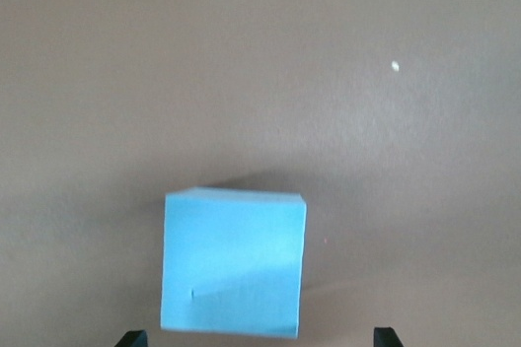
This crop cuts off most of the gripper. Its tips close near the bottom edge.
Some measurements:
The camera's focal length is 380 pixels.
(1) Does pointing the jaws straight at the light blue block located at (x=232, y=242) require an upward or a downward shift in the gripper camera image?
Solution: up
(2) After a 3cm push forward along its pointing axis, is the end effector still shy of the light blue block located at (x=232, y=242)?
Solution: No
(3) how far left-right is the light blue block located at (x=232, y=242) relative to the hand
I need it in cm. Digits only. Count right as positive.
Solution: -1.3
